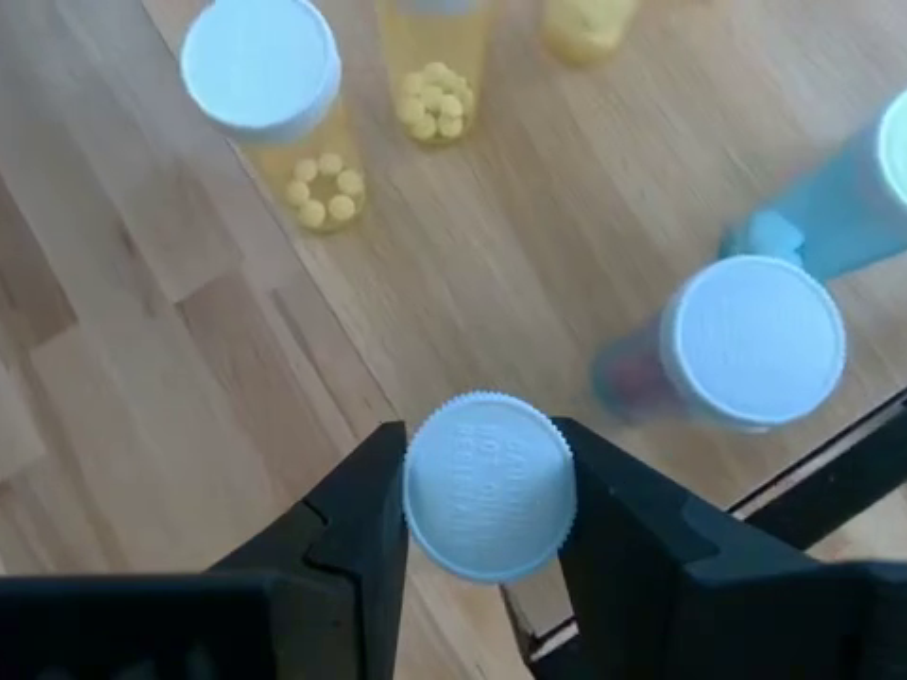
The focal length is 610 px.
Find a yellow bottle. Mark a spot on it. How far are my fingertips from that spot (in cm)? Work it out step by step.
Where the fingertips would meet: at (484, 446), depth: about 10.9 cm
Yellow bottle: at (257, 50), depth: about 10.1 cm
Forward = object depth - fingertip depth = 10.1 - 10.9 = -0.8 cm
Right of the fingertips: about -3.9 cm
Down from the fingertips: about -6.7 cm
Straight-line distance = sqrt(forward^2 + right^2 + down^2) = sqrt((-0.8)^2 + (-3.9)^2 + (-6.7)^2) = 7.8 cm
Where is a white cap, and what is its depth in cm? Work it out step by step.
Pixel: (490, 473)
Edge pixels: (489, 393), (489, 582)
Span in the image = 582 - 393 = 189 px
Actual span: about 2.7 cm
Distance = focal length * actual span / span in the image = 610 * 2.7 / 189 = 8.7 cm
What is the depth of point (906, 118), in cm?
9.7
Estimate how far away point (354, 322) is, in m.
0.156
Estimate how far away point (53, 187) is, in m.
0.317
